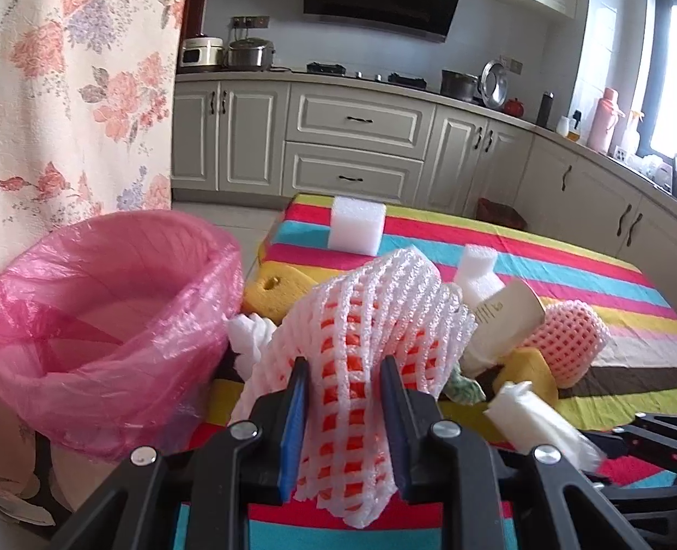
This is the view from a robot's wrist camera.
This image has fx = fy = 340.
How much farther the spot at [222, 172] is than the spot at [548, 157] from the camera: 37.0 centimeters.
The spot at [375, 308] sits 12.8 centimeters from the camera.
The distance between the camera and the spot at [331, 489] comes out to 9.5 centimeters.
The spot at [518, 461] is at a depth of 6.7 centimeters.
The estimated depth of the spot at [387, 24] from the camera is 164.6 centimeters.
